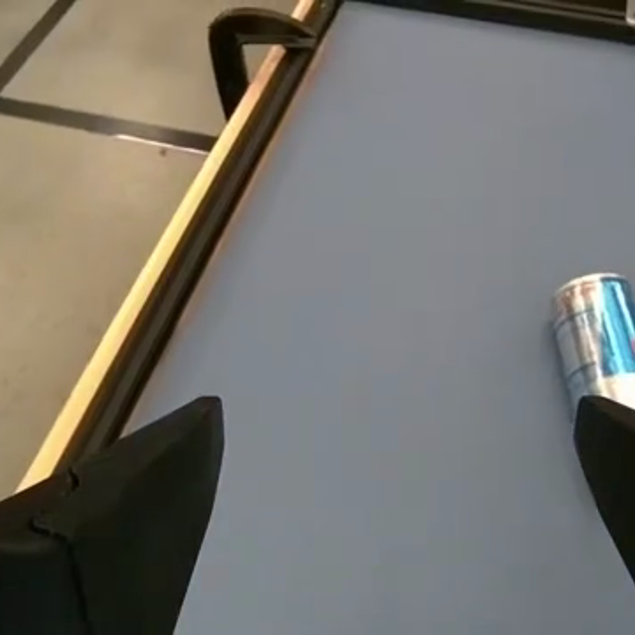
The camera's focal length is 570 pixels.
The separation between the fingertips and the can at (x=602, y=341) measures 26.9 centimeters.
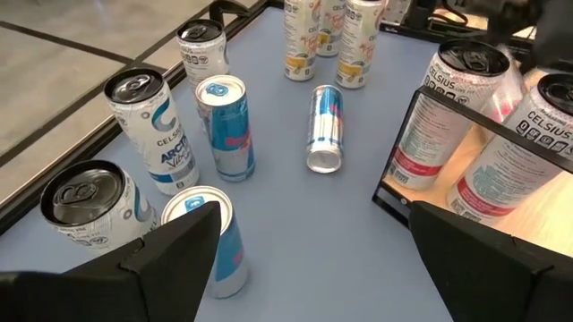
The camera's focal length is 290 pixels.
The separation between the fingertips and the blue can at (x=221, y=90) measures 22.8 centimeters.
